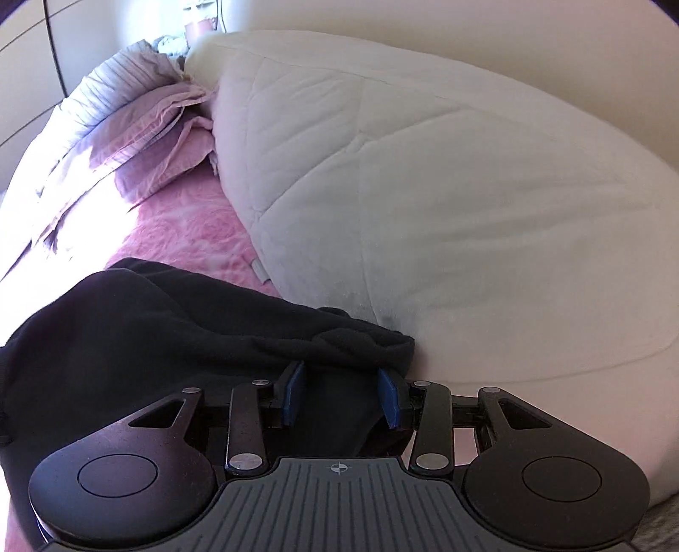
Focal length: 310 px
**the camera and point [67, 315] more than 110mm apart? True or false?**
true

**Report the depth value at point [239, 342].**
148mm

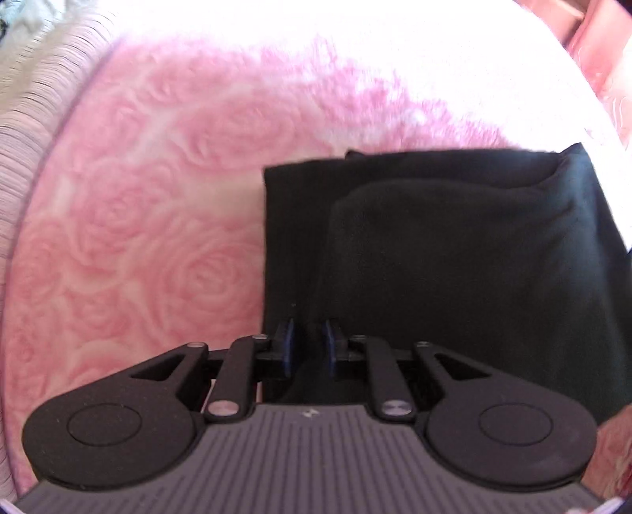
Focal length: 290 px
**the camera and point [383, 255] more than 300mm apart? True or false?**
false

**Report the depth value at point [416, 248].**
174mm

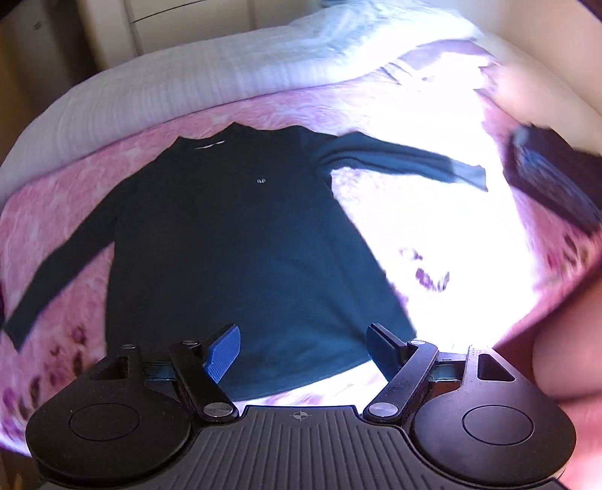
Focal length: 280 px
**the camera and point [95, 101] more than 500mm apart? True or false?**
true

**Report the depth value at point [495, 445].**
38mm

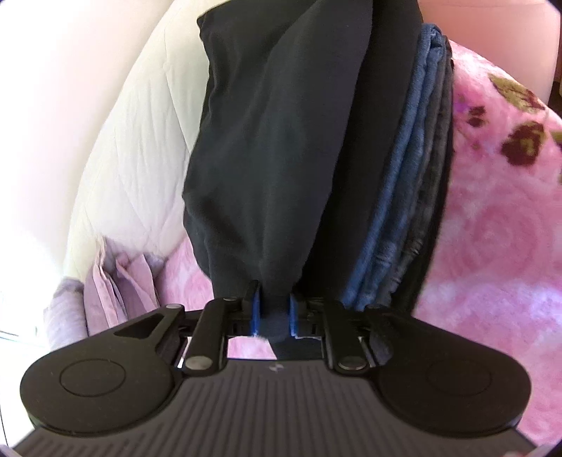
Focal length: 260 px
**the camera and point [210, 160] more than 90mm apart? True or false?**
true

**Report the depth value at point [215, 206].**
209mm

